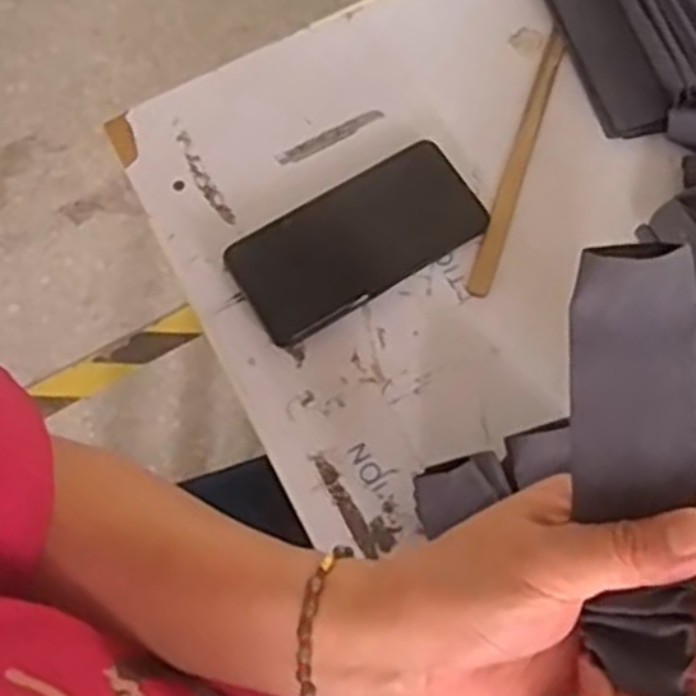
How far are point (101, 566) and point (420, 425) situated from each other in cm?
24.0

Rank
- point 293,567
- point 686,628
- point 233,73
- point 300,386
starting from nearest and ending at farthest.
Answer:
point 686,628 → point 293,567 → point 300,386 → point 233,73

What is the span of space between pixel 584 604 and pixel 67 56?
4.853 feet

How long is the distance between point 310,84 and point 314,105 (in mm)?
16

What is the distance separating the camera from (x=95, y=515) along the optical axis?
0.376 metres

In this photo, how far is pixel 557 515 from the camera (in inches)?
12.83

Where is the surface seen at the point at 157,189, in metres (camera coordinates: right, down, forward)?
(-0.131, -0.110, 0.594)

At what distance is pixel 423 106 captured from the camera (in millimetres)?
612

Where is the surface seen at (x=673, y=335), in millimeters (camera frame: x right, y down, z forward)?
(116, -5, 311)

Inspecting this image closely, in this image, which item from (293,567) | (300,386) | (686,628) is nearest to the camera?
(686,628)

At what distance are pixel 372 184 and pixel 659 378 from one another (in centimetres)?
30.7

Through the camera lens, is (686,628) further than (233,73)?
No

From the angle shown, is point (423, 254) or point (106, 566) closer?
point (106, 566)

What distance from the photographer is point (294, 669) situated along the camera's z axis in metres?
0.344

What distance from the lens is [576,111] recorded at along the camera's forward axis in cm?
60.6

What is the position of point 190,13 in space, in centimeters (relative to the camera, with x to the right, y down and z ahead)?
(-29.2, -62.4, 156.5)

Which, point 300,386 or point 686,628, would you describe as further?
point 300,386

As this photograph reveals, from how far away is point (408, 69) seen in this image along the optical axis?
618 mm

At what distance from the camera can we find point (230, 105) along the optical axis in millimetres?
611

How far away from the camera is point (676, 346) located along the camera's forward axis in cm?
31.3

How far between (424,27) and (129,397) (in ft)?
2.927

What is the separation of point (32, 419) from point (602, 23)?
47.8 centimetres

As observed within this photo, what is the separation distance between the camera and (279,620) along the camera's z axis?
1.127 ft
